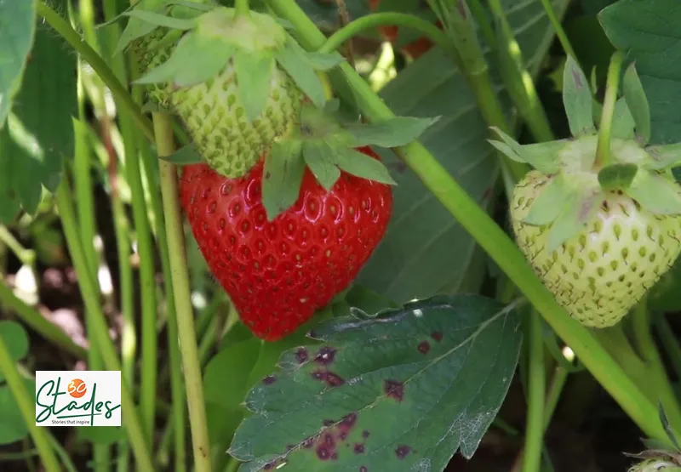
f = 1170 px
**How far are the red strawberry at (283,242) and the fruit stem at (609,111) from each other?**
approx. 5.7 centimetres

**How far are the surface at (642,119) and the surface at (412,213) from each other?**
approx. 6.9 centimetres

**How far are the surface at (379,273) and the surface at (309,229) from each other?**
approx. 5.0 centimetres

